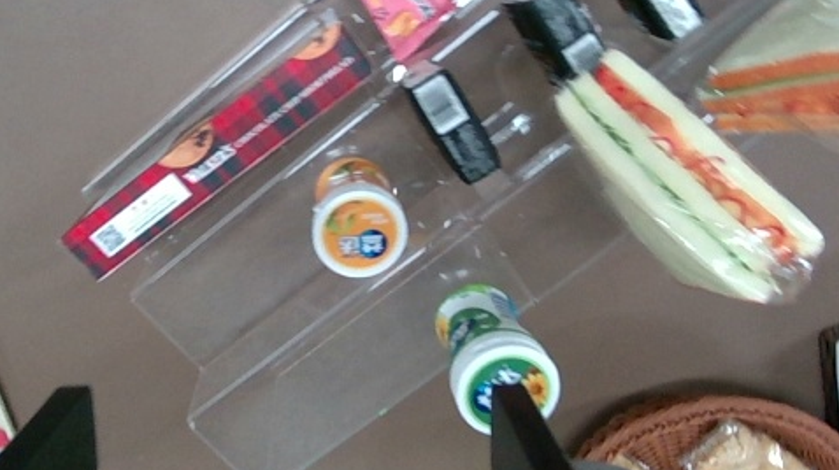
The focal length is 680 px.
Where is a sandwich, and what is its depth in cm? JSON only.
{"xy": [722, 228], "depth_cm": 32.9}
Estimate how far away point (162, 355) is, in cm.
60.2
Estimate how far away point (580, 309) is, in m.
0.599
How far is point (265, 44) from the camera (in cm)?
53.3
